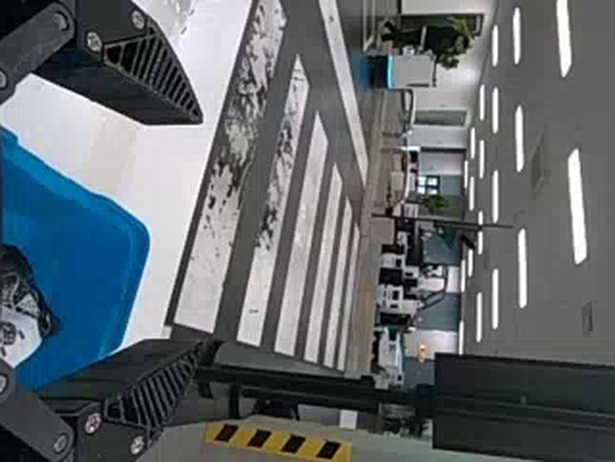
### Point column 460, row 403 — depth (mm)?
1393 mm

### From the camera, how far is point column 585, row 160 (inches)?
164.3 in

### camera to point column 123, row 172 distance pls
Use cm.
50.4 cm

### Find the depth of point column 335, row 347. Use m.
5.593 m

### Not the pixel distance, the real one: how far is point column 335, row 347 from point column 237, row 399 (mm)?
3104 mm

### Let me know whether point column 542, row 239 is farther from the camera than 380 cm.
yep

